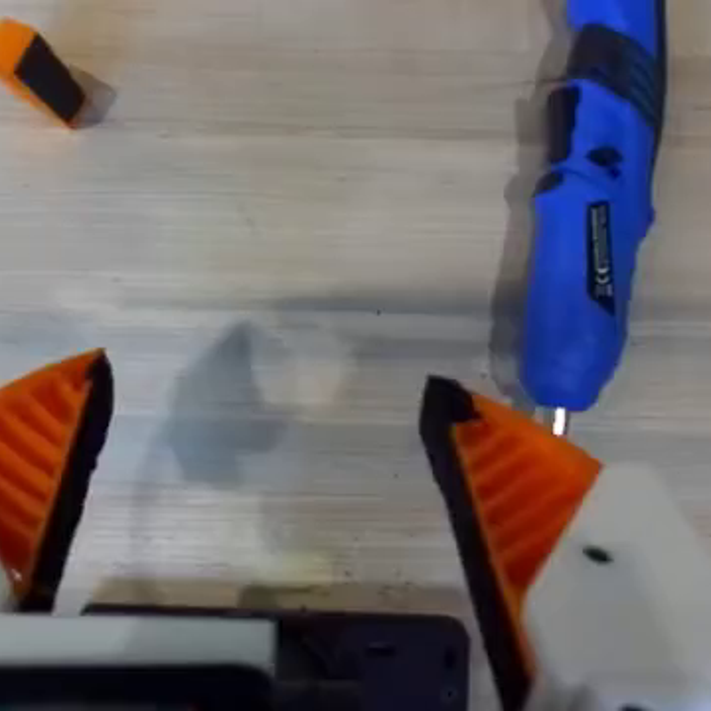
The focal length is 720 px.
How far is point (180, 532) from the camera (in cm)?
37.2
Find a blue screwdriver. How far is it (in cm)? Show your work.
Pixel: (595, 200)
Edges: (535, 209), (652, 221)
Span in pixels = sqrt((652 - 535)^2 + (221 - 209)^2) = 118 px
True span ≈ 5.2 cm
Depth = focal length * true span / span in pixels = 720 * 5.2 / 118 = 31.7 cm
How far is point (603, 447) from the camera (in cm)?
36.9
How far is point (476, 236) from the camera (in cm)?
36.6
